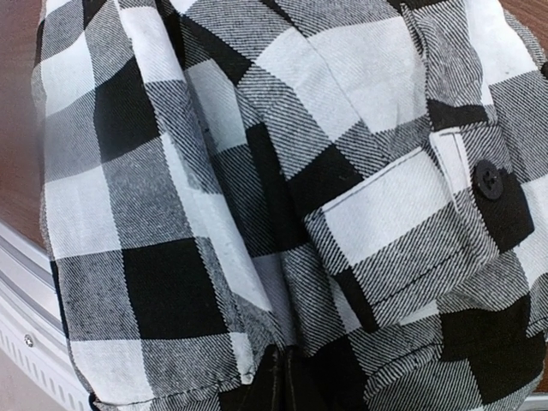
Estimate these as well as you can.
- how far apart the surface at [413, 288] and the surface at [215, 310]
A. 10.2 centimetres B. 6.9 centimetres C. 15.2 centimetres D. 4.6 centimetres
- B.
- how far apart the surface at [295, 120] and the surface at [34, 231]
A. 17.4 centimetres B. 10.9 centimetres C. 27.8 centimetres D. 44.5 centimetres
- A.
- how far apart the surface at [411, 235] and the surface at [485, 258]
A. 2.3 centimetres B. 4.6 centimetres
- A.
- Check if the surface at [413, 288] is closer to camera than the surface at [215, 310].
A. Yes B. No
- A.
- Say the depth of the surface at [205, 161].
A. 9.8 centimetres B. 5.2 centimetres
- A.
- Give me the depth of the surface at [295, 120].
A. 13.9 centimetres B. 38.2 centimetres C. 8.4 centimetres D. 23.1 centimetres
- C.
